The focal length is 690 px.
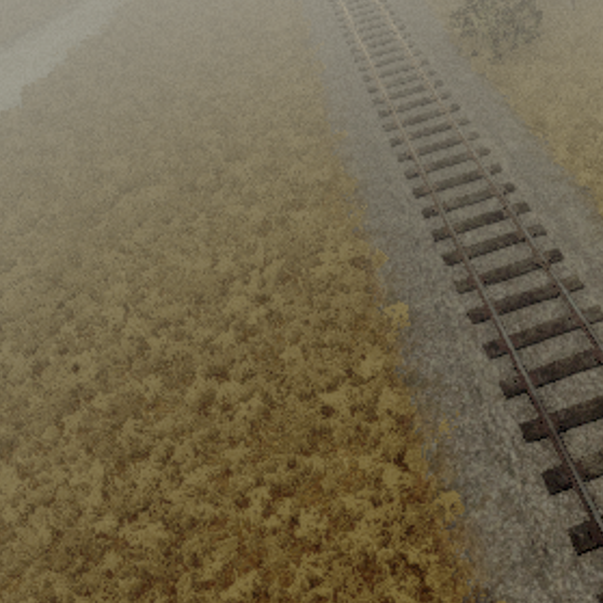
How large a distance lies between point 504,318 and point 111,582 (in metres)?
8.43

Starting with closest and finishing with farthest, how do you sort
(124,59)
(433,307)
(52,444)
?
(433,307)
(52,444)
(124,59)

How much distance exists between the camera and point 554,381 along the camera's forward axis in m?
12.6

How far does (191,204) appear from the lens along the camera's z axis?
22513 millimetres

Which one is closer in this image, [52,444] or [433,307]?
[433,307]

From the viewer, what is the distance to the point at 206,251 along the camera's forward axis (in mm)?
19789

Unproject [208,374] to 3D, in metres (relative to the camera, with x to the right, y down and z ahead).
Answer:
(-1.95, 1.50, 16.67)

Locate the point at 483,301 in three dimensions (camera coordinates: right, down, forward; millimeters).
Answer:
(3880, -23, 14528)

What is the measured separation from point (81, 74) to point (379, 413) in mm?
25786

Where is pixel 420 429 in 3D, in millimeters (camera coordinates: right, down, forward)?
(2281, 2290, 13341)

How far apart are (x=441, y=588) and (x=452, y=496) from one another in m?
1.29

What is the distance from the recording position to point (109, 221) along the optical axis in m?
22.4

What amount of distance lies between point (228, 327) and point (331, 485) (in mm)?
5531

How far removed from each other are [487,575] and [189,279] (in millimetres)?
11087

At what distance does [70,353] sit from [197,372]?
12.2 ft

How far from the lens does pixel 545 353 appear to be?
13157 mm

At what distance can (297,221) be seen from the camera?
19.7m

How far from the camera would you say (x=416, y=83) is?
2287cm

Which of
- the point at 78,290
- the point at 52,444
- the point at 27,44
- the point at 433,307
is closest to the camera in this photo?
the point at 433,307

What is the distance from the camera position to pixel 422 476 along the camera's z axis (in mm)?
12837

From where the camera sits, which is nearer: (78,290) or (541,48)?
(78,290)

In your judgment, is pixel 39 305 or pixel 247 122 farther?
pixel 247 122
